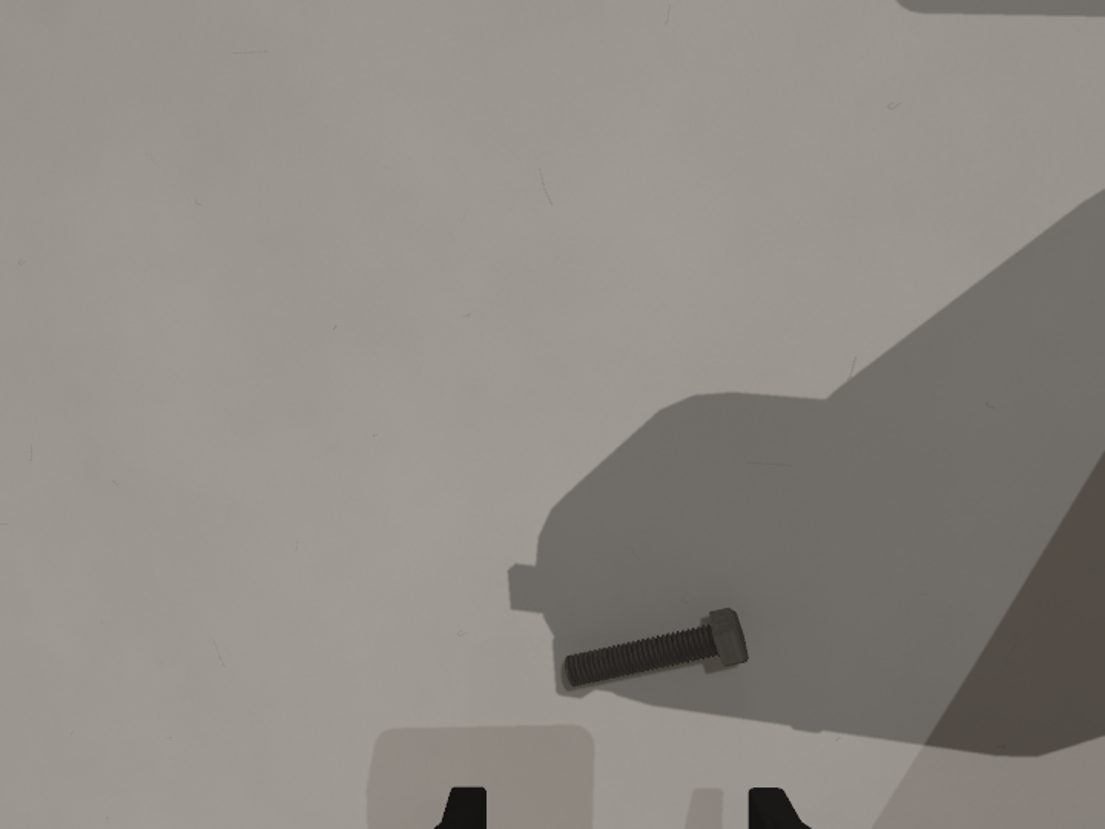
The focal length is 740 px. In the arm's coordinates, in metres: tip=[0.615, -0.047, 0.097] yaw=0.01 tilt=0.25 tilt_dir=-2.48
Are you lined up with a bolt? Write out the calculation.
Bolt: pixel (662, 651)
Where the gripper would land: (639, 707)
Gap right in the picture ~ 0.006 m
Gap up in the picture ~ 0.021 m
Picture right, in the arm's axes = (cos(yaw), sin(yaw)) = (cos(0.01), sin(0.01)) = (1.000, 0.010)
Picture up, in the arm's axes = (-sin(yaw), cos(yaw)) = (-0.010, 1.000)
Move = gap right * picture right + gap up * picture up = 0.006 * (1.000, 0.010) + 0.021 * (-0.010, 1.000) = (0.006, 0.021) m
Goal = tip + move = (0.615, -0.047) + (0.006, 0.021) = (0.621, -0.026) m
Length of the move = sqrt(0.006**2 + 0.021**2) = 0.022 m
Lined up (within 0.02 m)? 0.022 >= 0.02, so no
